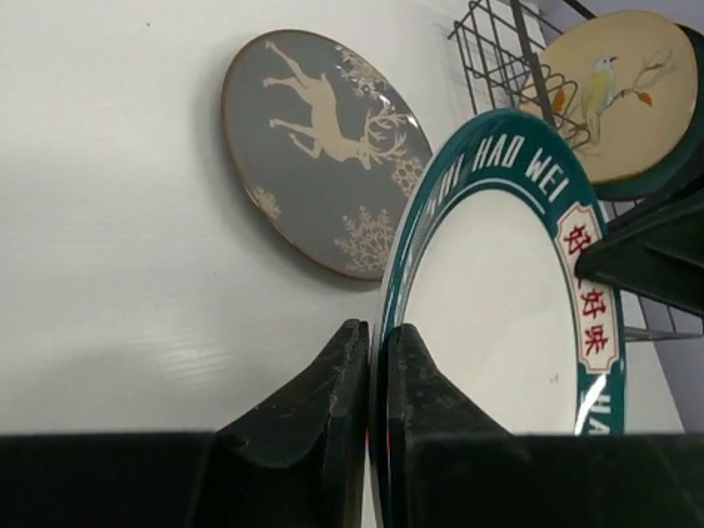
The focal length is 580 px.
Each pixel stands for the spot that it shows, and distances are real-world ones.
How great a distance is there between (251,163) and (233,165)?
0.02 meters

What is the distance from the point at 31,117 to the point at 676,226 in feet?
1.11

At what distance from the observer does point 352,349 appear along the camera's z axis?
122mm

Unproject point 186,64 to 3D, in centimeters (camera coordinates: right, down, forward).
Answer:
(-11.3, -13.6, 40.7)

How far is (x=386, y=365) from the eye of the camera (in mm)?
127

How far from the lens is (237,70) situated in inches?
16.31

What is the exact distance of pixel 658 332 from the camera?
0.61 m

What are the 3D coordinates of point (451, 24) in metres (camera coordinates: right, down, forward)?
(0.117, -0.282, 0.673)

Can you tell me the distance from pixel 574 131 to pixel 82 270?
0.52 m

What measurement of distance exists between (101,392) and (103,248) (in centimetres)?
7.8

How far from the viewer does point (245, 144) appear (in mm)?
402

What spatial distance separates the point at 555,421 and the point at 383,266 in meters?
0.36

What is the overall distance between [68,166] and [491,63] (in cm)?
53.0

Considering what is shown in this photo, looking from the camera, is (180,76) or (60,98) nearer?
(60,98)

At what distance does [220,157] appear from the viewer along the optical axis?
400mm

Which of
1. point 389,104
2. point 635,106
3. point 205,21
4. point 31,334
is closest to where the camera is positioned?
point 31,334

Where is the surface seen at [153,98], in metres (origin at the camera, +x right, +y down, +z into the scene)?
(-0.126, -0.105, 0.381)

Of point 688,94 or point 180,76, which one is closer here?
point 180,76

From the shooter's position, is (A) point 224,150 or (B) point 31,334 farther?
(A) point 224,150

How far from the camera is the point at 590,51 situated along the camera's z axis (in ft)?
2.07

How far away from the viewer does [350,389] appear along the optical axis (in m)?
0.10

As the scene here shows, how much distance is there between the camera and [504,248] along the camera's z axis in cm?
22.3

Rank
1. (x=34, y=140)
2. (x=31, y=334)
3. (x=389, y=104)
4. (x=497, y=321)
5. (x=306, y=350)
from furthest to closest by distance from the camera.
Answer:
(x=389, y=104)
(x=306, y=350)
(x=34, y=140)
(x=31, y=334)
(x=497, y=321)
